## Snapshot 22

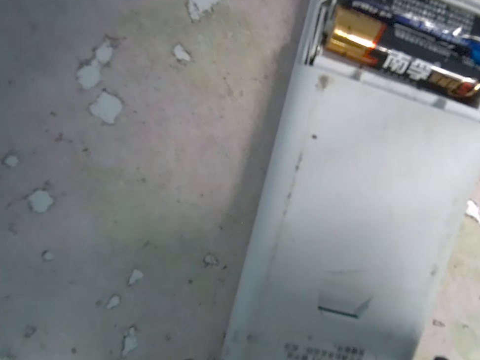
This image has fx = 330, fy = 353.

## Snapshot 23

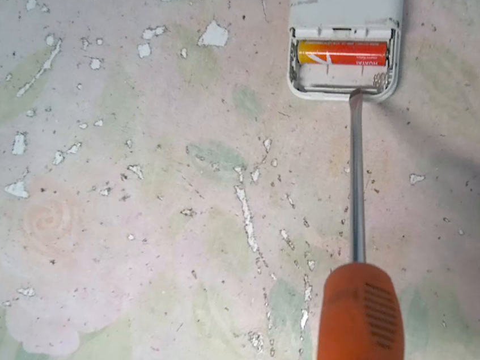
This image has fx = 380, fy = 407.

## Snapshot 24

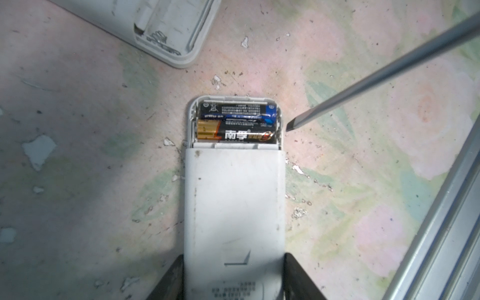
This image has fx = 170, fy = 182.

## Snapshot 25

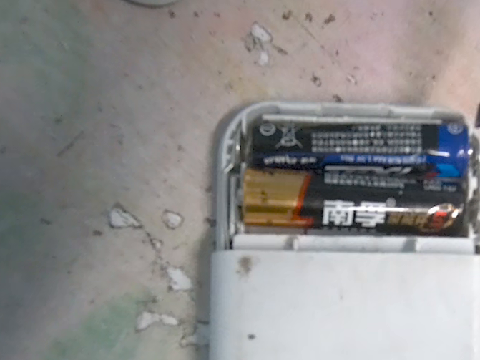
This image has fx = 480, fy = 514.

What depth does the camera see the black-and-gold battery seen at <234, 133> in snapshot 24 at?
Approx. 92 millimeters

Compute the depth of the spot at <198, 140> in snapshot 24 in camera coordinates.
Approx. 92 millimeters

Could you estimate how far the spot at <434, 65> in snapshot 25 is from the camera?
Approx. 113 millimeters

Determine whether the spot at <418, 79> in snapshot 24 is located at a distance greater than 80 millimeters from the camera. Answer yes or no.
Yes

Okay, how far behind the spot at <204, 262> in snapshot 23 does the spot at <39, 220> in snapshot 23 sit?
Approx. 47 millimeters

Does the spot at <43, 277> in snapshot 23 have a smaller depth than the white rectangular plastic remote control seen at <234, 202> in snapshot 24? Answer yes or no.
No

